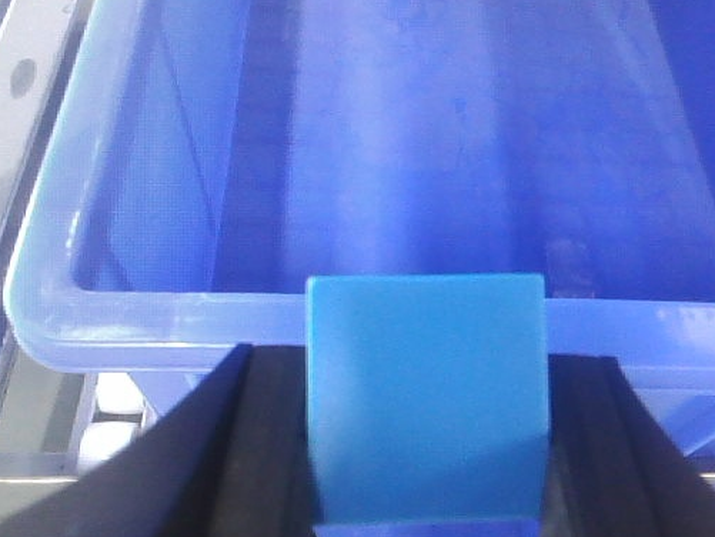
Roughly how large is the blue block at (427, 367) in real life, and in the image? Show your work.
Actual size: about 3.5 cm
Endpoints: (426, 277), (430, 520)
Size in pixels = sqrt((430 - 426)^2 + (520 - 277)^2) = 243 px
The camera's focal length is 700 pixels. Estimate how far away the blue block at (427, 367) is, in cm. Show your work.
Depth = focal length * actual size / size in pixels = 700 * 3.5 / 243 = 10.1 cm
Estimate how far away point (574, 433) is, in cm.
9.4
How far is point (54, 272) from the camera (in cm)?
19.4
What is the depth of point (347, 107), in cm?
46.4
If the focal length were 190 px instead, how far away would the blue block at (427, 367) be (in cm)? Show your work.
Depth = focal length * actual size / size in pixels = 190 * 3.5 / 243 = 2.7 cm
